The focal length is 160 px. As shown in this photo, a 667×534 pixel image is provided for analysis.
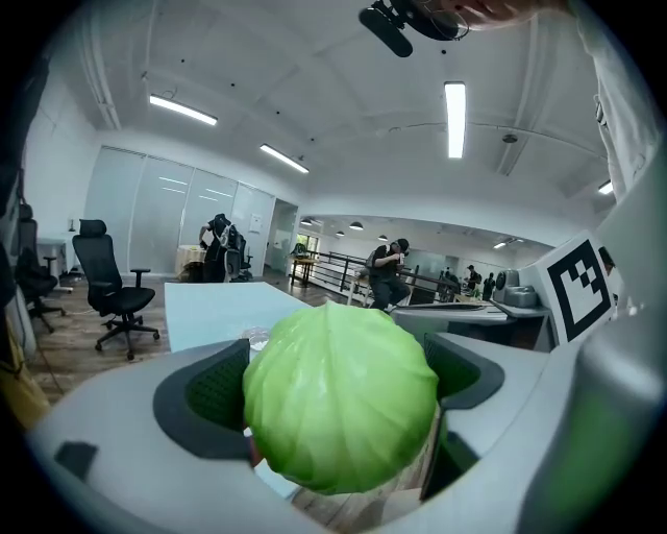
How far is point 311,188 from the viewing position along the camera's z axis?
14.906 feet

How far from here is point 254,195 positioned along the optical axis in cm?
369.7

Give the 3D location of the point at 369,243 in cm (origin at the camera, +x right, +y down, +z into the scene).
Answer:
(106.0, -60.7, 473.7)

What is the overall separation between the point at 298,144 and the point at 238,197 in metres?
1.971

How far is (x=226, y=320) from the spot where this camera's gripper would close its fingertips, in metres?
0.806

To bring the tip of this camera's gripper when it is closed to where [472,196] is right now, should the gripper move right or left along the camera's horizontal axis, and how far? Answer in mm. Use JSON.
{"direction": "right", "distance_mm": 2506}

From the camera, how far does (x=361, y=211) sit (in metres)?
3.601

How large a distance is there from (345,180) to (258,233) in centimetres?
270.4

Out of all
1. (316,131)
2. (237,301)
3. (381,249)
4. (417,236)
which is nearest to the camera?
(237,301)

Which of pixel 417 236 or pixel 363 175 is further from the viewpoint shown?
pixel 417 236

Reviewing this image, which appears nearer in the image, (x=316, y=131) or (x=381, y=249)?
(x=381, y=249)

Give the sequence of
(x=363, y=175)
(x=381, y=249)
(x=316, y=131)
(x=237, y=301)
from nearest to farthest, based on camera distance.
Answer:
(x=237, y=301)
(x=381, y=249)
(x=316, y=131)
(x=363, y=175)

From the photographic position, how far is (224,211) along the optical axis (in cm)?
312.5

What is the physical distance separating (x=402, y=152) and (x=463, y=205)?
1648 millimetres

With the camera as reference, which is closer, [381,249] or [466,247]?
[381,249]

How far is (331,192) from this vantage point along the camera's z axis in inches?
160.71

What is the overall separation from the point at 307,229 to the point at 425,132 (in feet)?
14.411

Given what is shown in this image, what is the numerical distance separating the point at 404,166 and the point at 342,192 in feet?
5.435

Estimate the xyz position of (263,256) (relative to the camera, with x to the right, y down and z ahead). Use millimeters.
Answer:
(-2038, -205, 4233)

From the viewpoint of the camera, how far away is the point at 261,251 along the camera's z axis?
4.168 m

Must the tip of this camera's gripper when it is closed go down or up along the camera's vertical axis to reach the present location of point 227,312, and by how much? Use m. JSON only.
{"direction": "down", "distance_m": 0.214}

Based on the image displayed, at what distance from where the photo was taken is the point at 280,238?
4865 mm

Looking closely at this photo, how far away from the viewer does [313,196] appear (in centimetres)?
451.0

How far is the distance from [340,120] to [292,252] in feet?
10.516

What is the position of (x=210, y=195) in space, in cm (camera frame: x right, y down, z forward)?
(-274.0, -148.7, 275.8)

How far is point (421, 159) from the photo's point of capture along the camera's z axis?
8.708 feet

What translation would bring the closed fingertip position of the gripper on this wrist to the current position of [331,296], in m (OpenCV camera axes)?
(-0.080, 0.755, 3.625)
